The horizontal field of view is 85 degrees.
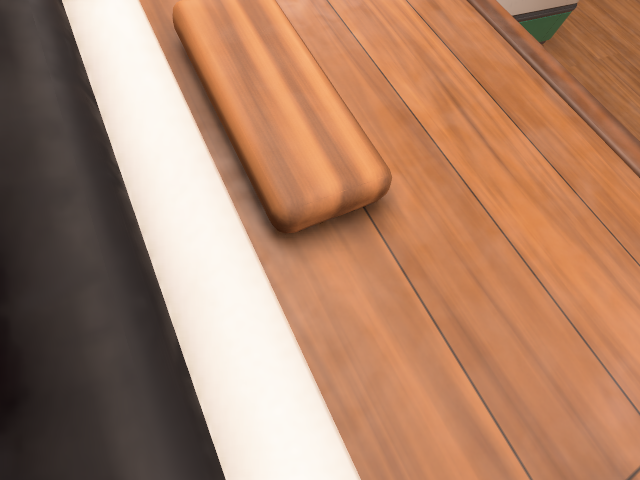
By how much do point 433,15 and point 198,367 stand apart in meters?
0.672

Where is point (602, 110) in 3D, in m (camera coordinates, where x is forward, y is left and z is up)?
(0.542, -0.442, 0.203)

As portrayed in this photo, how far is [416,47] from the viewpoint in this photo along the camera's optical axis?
53.7cm

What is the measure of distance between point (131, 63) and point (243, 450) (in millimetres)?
174

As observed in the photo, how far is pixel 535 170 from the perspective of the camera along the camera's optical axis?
460mm

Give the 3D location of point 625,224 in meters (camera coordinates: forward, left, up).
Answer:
(0.443, -0.391, 0.020)

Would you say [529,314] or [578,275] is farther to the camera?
[578,275]

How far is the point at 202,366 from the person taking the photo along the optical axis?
0.365 feet

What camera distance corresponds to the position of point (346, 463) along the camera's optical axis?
118 millimetres

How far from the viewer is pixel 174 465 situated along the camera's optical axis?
3.41 inches

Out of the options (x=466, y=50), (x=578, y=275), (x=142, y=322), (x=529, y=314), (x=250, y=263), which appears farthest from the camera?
(x=466, y=50)

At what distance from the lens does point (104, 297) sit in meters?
0.099

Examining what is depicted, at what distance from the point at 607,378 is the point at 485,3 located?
24.89 inches

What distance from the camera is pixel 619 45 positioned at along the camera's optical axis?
1468 mm

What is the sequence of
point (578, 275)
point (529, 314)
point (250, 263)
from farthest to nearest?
point (578, 275) > point (529, 314) > point (250, 263)

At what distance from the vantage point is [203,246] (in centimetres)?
13.1

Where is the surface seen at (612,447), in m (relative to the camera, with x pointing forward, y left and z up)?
(0.318, -0.269, -0.191)

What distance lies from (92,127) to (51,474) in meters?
0.113

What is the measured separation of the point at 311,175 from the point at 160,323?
0.249m

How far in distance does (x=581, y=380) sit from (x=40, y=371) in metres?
0.429

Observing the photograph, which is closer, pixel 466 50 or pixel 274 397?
pixel 274 397

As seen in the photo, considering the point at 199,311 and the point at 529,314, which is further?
the point at 529,314

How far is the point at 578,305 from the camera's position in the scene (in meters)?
0.379
